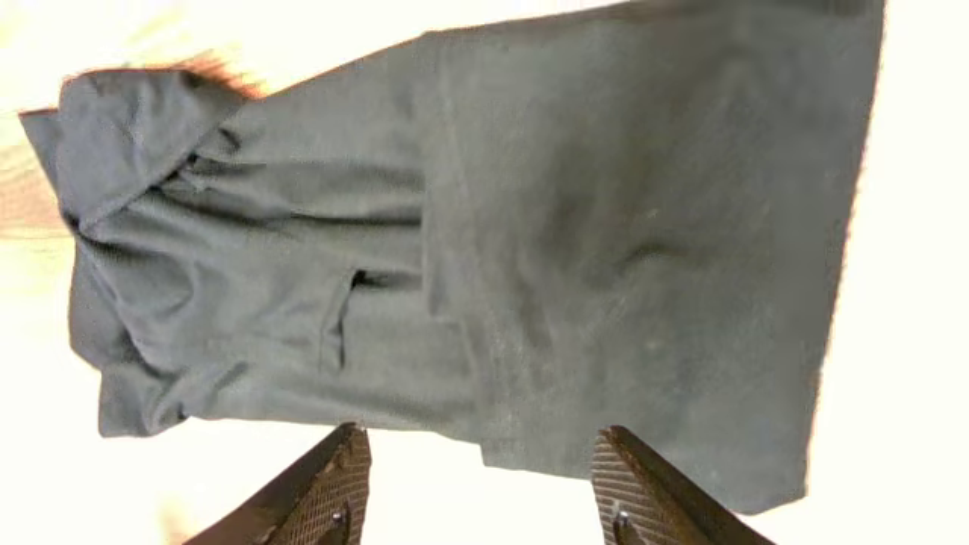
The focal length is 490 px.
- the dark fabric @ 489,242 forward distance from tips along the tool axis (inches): 6
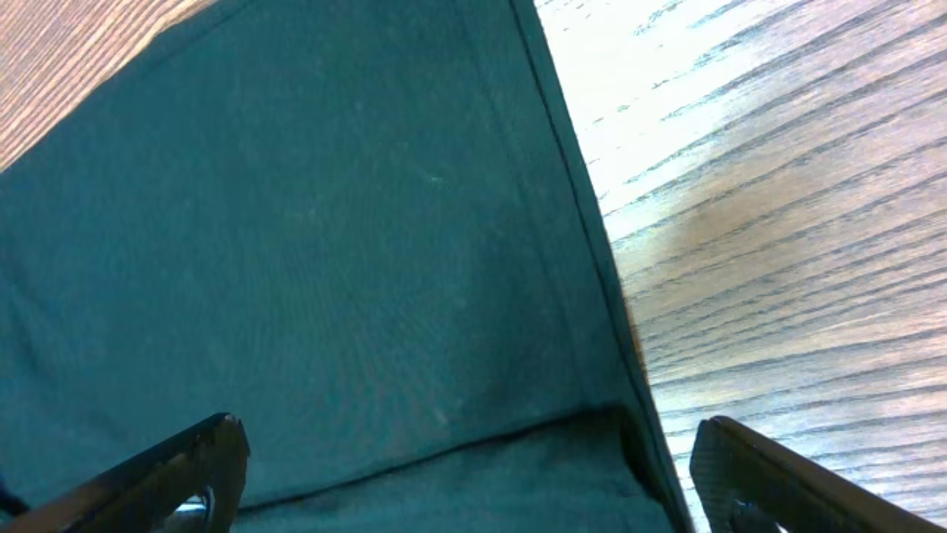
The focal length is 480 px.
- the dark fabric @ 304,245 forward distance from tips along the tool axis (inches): 5
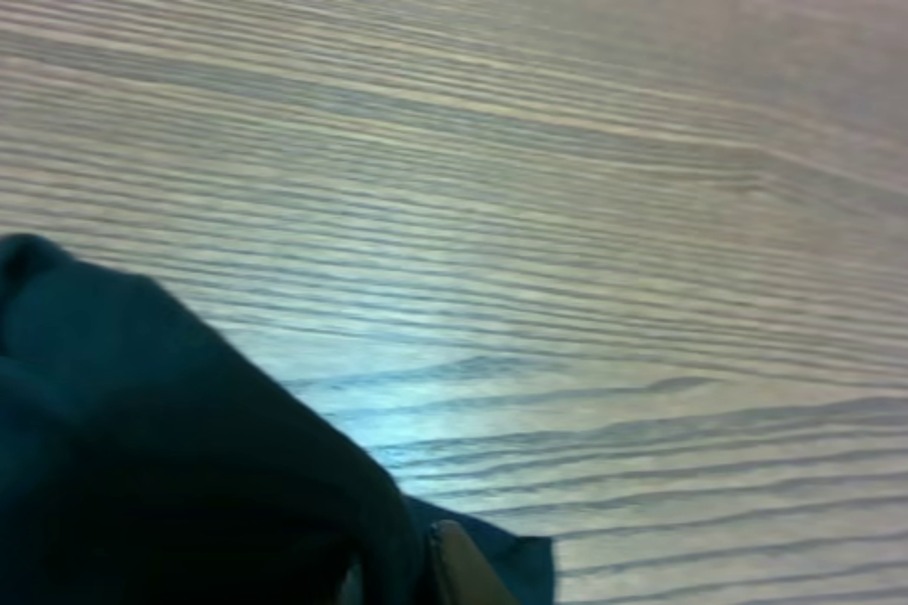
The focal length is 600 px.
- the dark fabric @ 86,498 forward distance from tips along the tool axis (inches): 2
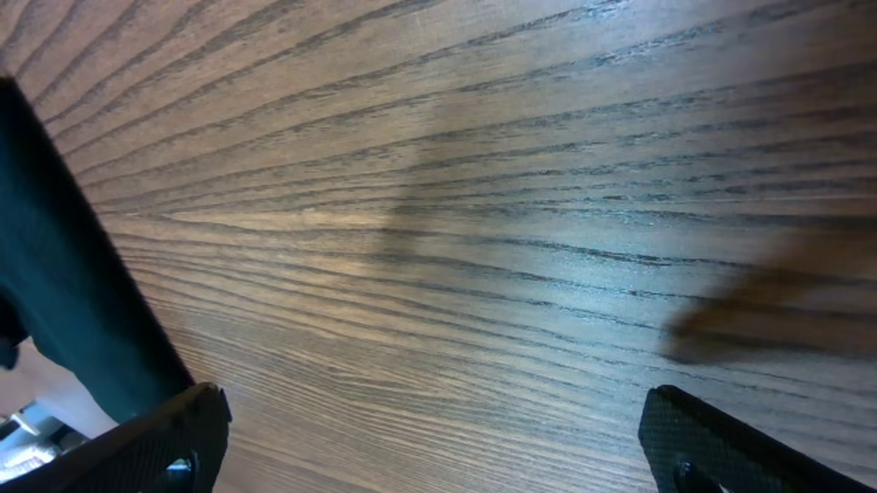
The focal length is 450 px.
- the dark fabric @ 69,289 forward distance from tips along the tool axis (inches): 5
